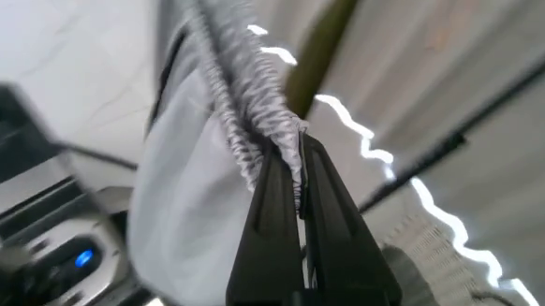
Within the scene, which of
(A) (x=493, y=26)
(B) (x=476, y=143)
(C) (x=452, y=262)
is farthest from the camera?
(B) (x=476, y=143)

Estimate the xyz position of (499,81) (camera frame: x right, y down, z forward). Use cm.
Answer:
(76.1, -23.9, 101.4)

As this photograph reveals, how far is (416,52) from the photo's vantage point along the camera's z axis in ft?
3.858

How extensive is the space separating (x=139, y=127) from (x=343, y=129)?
0.948 metres

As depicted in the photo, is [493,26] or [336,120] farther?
[336,120]

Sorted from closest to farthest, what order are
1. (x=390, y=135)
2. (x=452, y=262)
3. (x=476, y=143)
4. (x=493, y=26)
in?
1. (x=452, y=262)
2. (x=493, y=26)
3. (x=476, y=143)
4. (x=390, y=135)

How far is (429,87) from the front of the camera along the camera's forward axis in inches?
46.97

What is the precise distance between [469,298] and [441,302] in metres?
0.097

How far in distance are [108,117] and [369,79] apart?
1.135m

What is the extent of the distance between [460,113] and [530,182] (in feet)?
1.107

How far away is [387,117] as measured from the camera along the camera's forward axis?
4.568ft

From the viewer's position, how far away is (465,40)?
103.4cm

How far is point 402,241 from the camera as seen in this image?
86.7 centimetres

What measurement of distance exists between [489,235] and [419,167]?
936 mm

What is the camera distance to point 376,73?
1.345 meters

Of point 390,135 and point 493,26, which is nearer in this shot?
point 493,26

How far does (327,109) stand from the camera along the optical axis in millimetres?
1571

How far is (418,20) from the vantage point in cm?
111.9

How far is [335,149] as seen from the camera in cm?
144.8

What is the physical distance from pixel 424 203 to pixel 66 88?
64.62 inches

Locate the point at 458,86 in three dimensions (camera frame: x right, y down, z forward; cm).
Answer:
(68.3, -24.5, 111.6)

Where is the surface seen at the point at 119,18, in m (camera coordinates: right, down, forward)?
(-0.789, -0.694, 1.524)

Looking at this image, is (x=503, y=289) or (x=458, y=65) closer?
(x=458, y=65)
